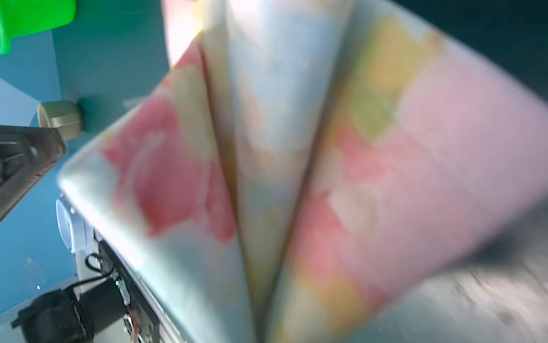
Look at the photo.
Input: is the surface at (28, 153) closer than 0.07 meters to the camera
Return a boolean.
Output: false
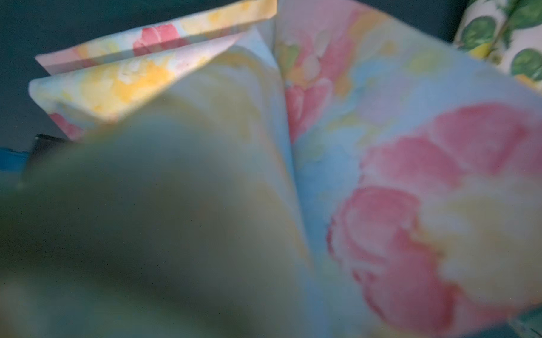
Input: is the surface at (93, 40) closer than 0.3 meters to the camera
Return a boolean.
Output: true
